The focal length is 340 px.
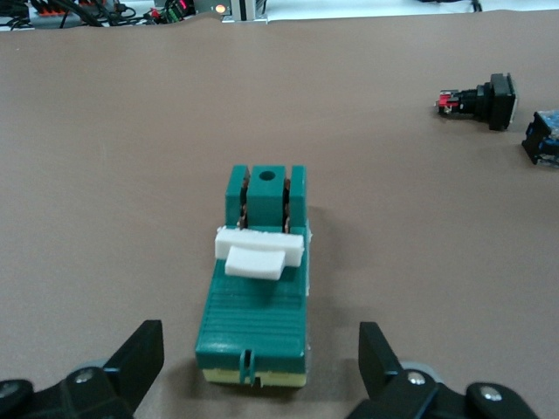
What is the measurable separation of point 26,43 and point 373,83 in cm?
57.4

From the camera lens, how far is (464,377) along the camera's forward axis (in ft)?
0.480

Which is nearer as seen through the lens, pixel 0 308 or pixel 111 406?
pixel 111 406

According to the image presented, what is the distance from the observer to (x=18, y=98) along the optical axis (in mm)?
392

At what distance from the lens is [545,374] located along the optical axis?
147mm

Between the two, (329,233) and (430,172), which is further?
(430,172)

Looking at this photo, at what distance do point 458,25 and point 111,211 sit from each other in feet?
1.984

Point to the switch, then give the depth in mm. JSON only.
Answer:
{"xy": [258, 301], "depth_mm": 144}

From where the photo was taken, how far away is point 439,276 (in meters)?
0.187

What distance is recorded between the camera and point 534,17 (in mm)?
574

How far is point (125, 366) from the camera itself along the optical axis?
0.116 m

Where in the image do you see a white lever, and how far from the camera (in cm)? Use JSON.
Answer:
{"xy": [260, 253], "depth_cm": 14.2}

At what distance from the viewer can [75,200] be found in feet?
0.811

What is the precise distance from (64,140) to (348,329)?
1.007 feet

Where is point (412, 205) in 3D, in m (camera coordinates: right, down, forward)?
(0.089, -0.005, 0.231)

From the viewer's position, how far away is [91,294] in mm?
185

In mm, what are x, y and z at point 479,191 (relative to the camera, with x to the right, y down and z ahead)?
(141, -15, 240)

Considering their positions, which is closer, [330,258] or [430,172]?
[330,258]

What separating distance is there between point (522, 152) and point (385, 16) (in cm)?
47.0
